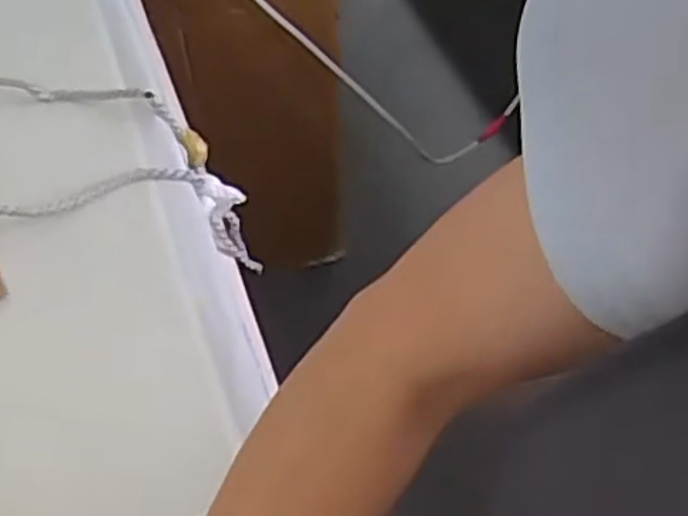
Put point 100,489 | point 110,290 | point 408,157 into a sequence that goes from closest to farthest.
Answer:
1. point 100,489
2. point 110,290
3. point 408,157

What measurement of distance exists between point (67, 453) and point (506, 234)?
13.93 inches

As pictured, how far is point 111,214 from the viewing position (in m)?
0.610

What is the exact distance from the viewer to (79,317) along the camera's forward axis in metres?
0.569

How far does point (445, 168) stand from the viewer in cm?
133.9

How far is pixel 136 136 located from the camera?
668mm

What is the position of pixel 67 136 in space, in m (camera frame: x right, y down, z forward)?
(-0.228, -0.100, 0.671)

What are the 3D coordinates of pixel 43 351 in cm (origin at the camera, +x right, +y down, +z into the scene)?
(-20.2, 6.2, 55.0)

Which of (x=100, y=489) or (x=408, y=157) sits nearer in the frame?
(x=100, y=489)

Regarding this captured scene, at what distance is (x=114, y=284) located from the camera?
59.0 centimetres

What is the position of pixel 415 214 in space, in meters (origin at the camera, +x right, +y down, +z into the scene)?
(0.106, -0.071, 1.387)

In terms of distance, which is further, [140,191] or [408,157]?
[408,157]

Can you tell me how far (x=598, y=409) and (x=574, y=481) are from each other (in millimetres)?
25

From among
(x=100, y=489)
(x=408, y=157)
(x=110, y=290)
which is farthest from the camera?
(x=408, y=157)

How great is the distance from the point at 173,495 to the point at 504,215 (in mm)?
329

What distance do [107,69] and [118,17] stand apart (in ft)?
0.178

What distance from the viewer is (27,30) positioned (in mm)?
818

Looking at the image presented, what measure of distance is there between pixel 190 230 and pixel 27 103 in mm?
175

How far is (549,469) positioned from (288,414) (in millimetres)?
123

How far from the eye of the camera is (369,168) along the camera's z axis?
1291 mm

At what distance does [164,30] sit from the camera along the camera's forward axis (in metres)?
0.978

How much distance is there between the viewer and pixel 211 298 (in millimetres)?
604

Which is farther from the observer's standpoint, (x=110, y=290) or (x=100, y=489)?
(x=110, y=290)
